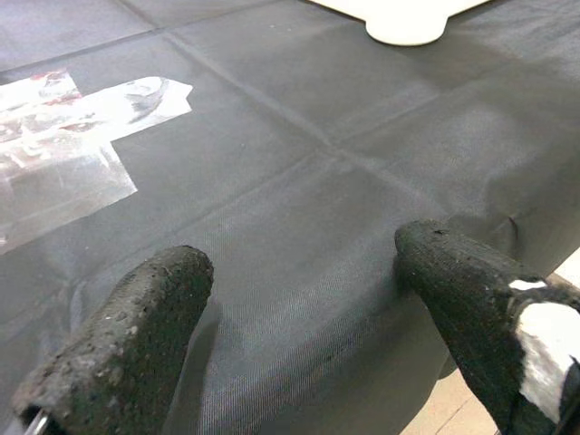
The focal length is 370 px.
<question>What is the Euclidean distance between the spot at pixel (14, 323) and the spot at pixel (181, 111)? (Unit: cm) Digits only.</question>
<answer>13.1</answer>
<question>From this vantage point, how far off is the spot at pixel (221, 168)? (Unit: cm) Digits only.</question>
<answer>17.0</answer>
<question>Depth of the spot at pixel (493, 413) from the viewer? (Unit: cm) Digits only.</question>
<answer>6.6</answer>
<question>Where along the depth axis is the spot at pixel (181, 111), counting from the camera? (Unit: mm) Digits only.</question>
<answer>203</answer>
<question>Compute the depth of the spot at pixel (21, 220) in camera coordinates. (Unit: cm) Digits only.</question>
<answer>15.3</answer>
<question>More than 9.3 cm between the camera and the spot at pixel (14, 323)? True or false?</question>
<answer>true</answer>
